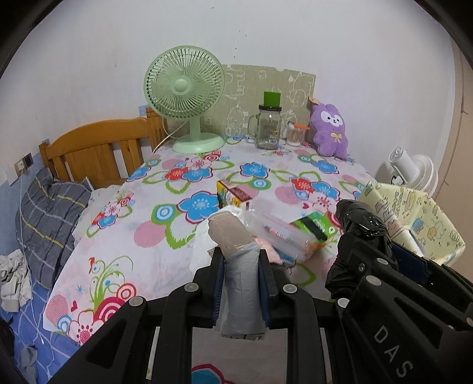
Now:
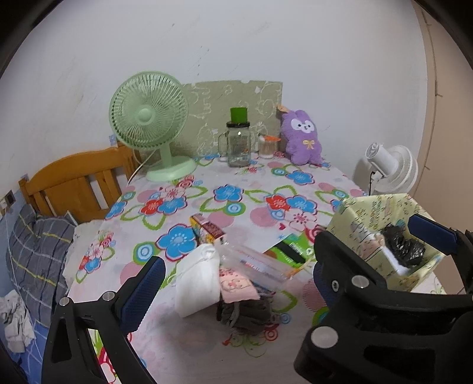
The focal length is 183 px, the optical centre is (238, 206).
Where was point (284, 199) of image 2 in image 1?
[309, 182]
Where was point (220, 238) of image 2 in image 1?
[246, 202]
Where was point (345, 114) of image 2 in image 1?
[373, 115]
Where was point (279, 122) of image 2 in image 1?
[309, 112]
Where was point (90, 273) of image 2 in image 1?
[102, 229]
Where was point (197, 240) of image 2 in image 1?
[221, 206]
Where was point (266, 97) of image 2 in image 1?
[299, 87]
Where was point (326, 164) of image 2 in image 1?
[350, 160]
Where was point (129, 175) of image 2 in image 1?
[155, 145]
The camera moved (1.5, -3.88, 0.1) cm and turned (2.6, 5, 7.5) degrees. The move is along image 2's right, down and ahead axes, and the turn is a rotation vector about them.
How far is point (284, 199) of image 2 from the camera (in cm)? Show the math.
Match in image 1: (309, 182)
Lens distortion: too large to triangulate
Depth by eye ≈ 41.3 cm
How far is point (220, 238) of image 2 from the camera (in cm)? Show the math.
Match in image 1: (246, 202)
Lens distortion: small
With the camera's turn undone = (246, 202) rotated by (-2.6, -5, -7.5) degrees = (230, 210)
Disparity in y = 210 − 238 = -28 px
Pixels from centre = 210 − 206 = 4 px
Depth = (focal length × move down − pixels from centre × move ahead) ÷ disparity = (183 × (-3.88) − 4 × 0.1) ÷ (-28) = (-710.04 − 0.4) ÷ (-28) = -710.44 ÷ (-28) = 25.4 cm
